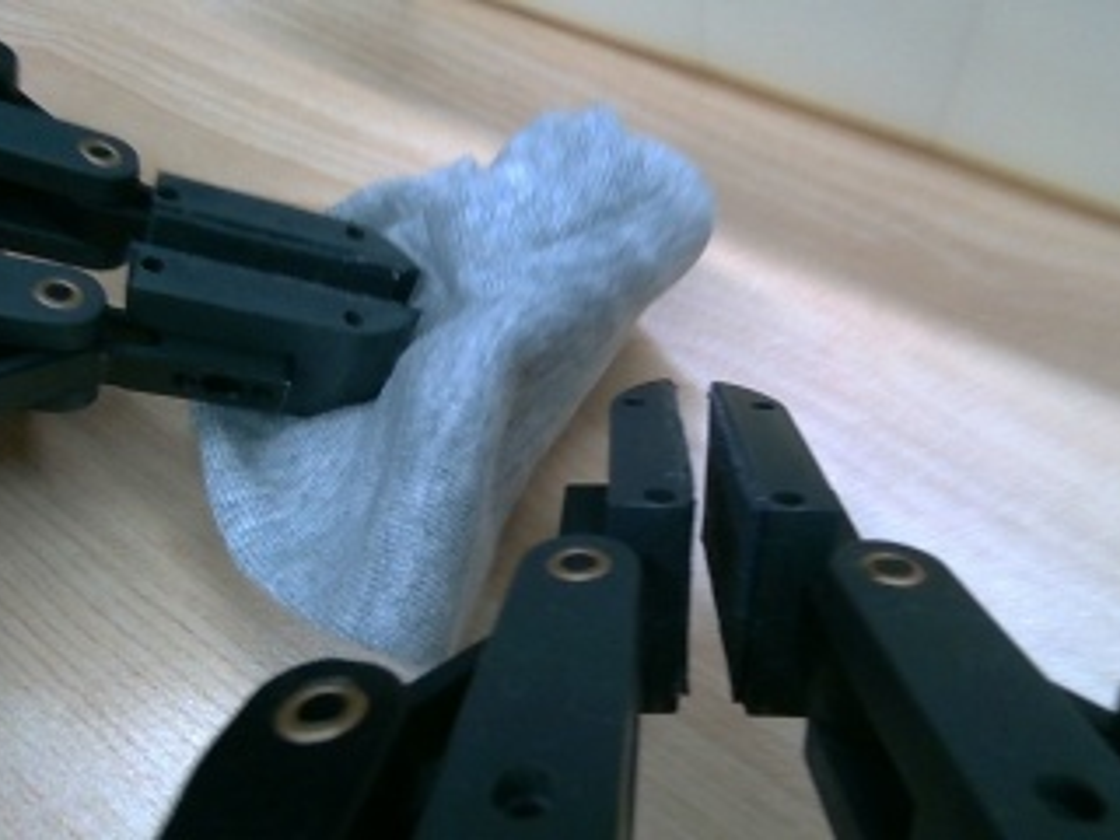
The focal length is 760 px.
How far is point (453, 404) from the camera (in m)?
0.095
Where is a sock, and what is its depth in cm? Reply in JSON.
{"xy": [484, 351], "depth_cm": 9.2}
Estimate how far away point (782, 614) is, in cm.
7.3
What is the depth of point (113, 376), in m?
0.103
